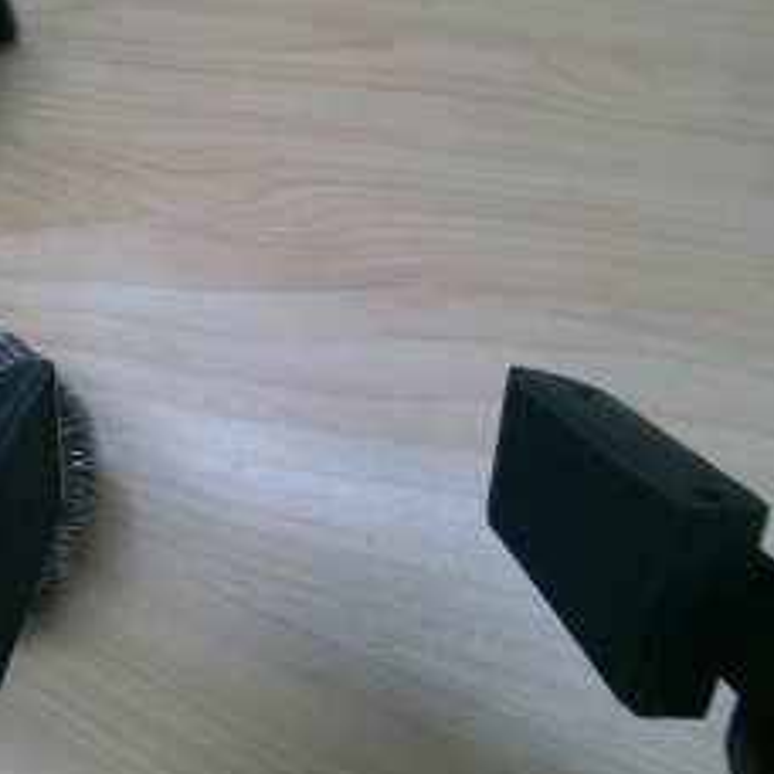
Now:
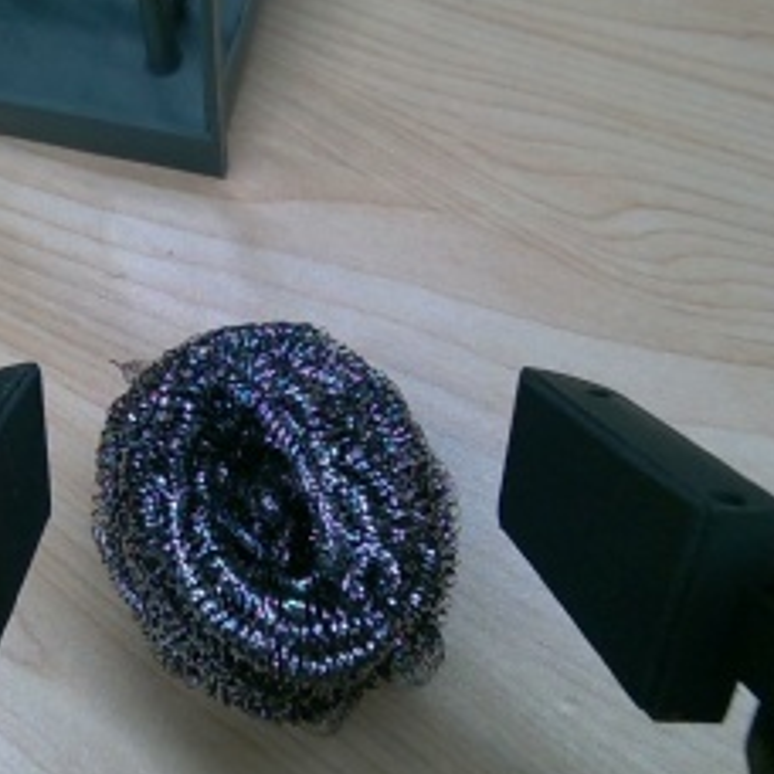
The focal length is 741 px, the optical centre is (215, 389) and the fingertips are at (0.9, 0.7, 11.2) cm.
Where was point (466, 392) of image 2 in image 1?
[144, 355]
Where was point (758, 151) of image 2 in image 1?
[374, 126]
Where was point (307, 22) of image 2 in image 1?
[12, 95]
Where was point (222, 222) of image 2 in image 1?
out of view
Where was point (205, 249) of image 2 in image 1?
out of view
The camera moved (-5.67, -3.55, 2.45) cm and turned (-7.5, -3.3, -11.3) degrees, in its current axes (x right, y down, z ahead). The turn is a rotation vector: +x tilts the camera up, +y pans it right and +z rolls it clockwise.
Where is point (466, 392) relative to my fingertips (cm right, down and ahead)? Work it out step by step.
Match in image 1: (144, 355)
Lens distortion: small
Corrected for the turn = (144, 355) rotated by (7.5, 3.3, 11.3) degrees = (204, 248)
Disparity in x = 204 - 466 = -262 px
Pixels from centre = 204 - 215 = -11 px
Depth = (focal length × move right - pixels from centre × move ahead) / disparity = (741 × (-5.67) - (-11) × 2.45) / (-262) = (-4201.47 - (-26.95)) / (-262) = -4174.52 / (-262) = 15.9 cm
Right of the camera = (x - centre x) × depth / focal length = (466 - 215) × 15.9 / 741 = 5.4 cm
Down from the camera = (y - centre y) × depth / focal length = (392 - 389) × 15.9 / 741 = 0.1 cm
Offset = (right, down, depth) - fingertips = (5.4, 0.1, 15.9) - (0.9, 0.7, 11.2) = (4.5, -0.6, 4.7) cm
Between the fingers? no
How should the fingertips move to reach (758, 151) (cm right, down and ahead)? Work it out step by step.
Match in image 1: (374, 126)
Lens distortion: small
Corrected for the turn = (374, 126) rotated by (7.5, 3.3, 11.3) degrees = (492, 50)
Disparity in x = 492 - 758 = -266 px
Pixels from centre = 492 - 215 = 277 px
Depth = (focal length × move right - pixels from centre × move ahead) / disparity = (741 × (-5.67) - 277 × 2.45) / (-266) = (-4201.47 - 678.65) / (-266) = -4880.12 / (-266) = 18.3 cm
Right of the camera ≈ 13.6 cm
Down from the camera ≈ -6.0 cm
Offset = (right, down, depth) - fingertips = (13.6, -6.0, 18.3) - (0.9, 0.7, 11.2) = (12.7, -6.7, 7.1) cm
Between the fingers? no
